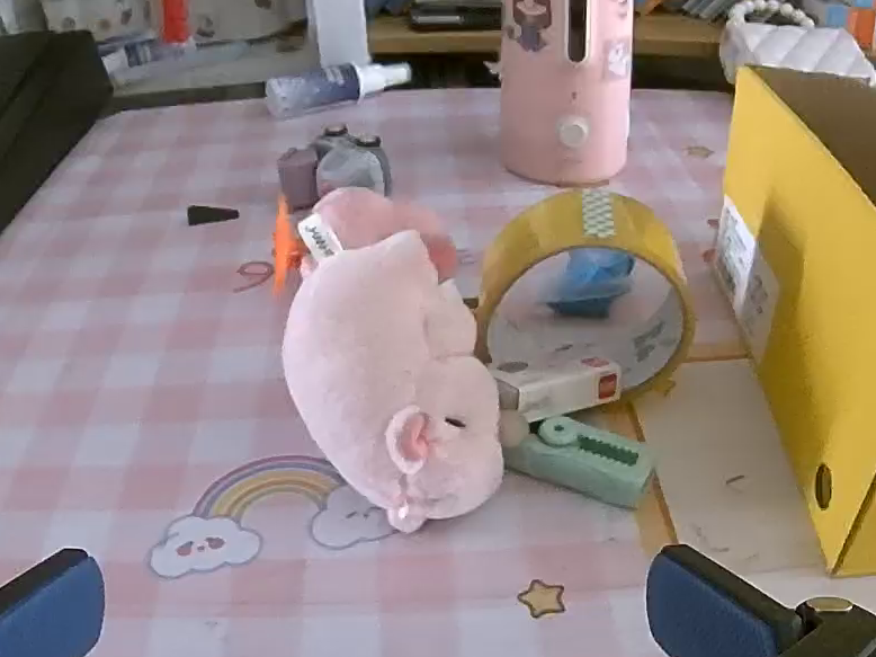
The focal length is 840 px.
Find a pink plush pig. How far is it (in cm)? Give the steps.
Position in the image: (386, 363)
Endpoints: (287, 388), (476, 329)
Apparent span = √((476 - 287)² + (388 - 329)²) = 198 px
Physical span ≈ 7.3 cm
Distance = focal length × physical span / apparent span = 840 × 7.3 / 198 = 31.0 cm
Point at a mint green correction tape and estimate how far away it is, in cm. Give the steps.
Position in the image: (584, 460)
Endpoints: (569, 489), (592, 426)
Apparent span = √((592 - 569)² + (489 - 426)²) = 67 px
Physical span ≈ 2.6 cm
Distance = focal length × physical span / apparent span = 840 × 2.6 / 67 = 32.6 cm
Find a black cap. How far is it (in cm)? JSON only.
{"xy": [213, 216], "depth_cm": 51.3}
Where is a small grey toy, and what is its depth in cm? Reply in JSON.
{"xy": [334, 167], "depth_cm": 48.8}
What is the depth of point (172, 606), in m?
0.28
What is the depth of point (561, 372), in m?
0.33
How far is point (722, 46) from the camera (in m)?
0.65
